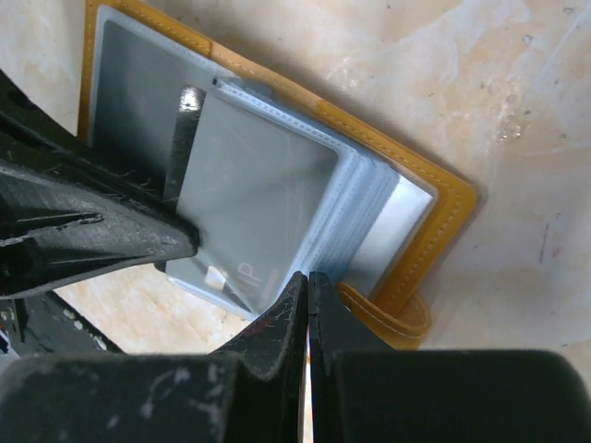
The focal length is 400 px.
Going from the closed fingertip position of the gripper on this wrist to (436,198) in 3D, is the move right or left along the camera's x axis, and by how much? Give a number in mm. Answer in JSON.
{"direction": "right", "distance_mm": 37}

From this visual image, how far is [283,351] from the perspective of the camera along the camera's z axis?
0.077 metres

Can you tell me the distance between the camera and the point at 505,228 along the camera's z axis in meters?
0.113

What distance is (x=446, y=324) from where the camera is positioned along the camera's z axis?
133 mm

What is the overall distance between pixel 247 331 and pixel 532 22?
0.103 m

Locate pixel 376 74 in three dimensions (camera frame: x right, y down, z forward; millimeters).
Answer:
(26, -47, 126)

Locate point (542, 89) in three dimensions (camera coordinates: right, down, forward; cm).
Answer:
(6.4, -3.4, 9.9)

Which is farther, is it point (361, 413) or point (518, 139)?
point (518, 139)

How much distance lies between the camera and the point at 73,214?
0.152 meters

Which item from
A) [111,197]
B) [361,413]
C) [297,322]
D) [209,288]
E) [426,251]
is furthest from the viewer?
[209,288]

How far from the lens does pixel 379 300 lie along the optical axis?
0.137m

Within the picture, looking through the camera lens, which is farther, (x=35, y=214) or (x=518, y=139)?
(x=35, y=214)

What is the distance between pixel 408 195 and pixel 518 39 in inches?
1.98

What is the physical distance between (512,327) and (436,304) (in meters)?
0.024

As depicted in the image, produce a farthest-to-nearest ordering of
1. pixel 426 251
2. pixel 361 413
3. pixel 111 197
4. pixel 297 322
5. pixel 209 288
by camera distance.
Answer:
pixel 209 288
pixel 111 197
pixel 426 251
pixel 297 322
pixel 361 413

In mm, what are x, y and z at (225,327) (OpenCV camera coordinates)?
(-36, 55, 211)

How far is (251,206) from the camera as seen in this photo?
148 mm

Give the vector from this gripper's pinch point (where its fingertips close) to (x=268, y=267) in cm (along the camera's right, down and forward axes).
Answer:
(-1.6, -0.4, 0.6)

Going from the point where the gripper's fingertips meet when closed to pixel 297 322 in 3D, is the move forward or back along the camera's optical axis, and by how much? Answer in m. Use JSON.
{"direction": "back", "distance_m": 0.050}

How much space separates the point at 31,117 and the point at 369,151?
12.3cm

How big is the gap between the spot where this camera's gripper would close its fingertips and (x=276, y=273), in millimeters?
14

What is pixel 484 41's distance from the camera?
4.11 inches

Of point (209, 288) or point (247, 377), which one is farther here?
point (209, 288)

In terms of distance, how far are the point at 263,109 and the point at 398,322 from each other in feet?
0.274

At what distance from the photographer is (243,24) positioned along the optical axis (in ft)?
0.501

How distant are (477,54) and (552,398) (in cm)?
10.1

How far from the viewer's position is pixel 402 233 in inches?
4.89
